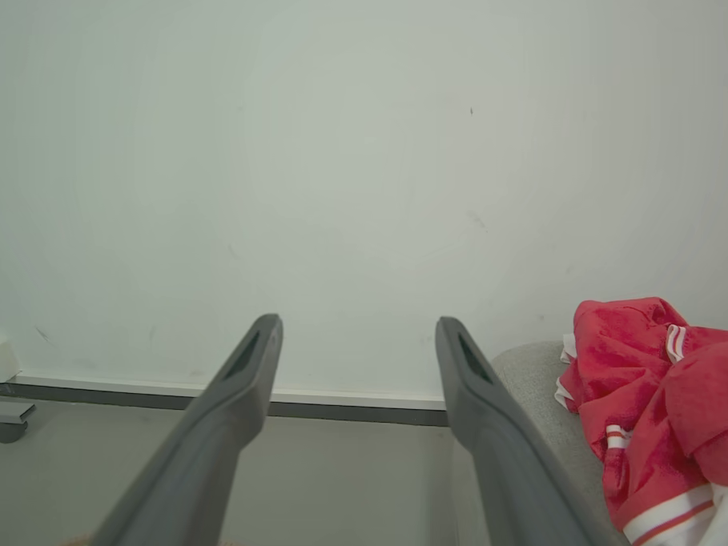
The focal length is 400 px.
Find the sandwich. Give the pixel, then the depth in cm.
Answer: not in frame
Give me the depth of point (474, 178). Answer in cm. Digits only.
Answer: 61.5
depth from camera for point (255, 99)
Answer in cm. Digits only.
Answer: 61.4
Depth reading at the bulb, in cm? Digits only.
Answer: can't see any bulb
